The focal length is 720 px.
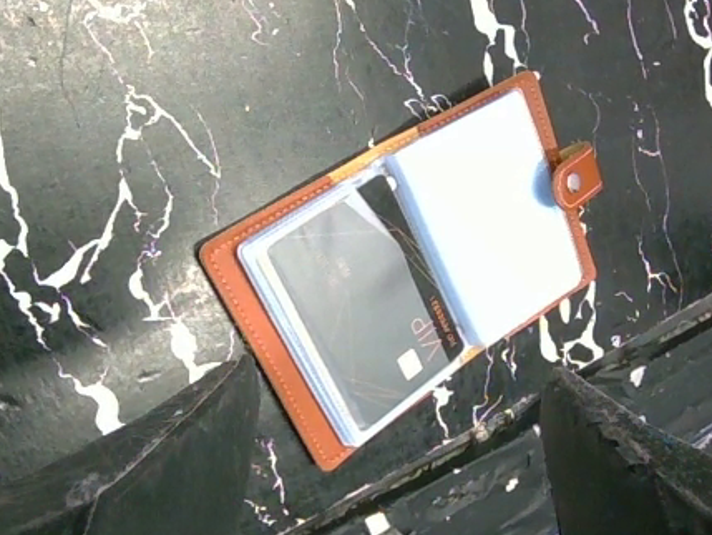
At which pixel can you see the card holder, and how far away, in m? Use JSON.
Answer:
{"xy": [412, 271], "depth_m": 0.288}

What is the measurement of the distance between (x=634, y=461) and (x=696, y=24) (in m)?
0.35

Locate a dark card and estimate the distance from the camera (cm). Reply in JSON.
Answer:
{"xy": [362, 296], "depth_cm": 27.8}

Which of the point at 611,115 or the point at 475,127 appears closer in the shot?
the point at 475,127

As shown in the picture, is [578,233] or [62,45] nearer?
[62,45]

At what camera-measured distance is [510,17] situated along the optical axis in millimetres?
310

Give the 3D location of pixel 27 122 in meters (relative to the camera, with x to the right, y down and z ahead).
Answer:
(-0.102, -0.045, 0.231)

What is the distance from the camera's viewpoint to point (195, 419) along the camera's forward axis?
10.8 centimetres

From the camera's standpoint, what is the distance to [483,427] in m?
0.33

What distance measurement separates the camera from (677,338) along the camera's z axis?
0.39m

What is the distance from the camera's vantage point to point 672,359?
0.39 metres

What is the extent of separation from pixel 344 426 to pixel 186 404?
0.572ft

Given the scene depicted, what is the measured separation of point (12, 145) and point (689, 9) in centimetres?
32.2

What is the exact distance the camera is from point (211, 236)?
262mm

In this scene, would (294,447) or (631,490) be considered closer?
(631,490)

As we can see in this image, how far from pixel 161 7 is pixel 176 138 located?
43 millimetres

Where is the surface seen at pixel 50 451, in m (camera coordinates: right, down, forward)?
(-0.102, 0.062, 0.246)

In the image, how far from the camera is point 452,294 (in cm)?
29.9

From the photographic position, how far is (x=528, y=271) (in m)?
0.31
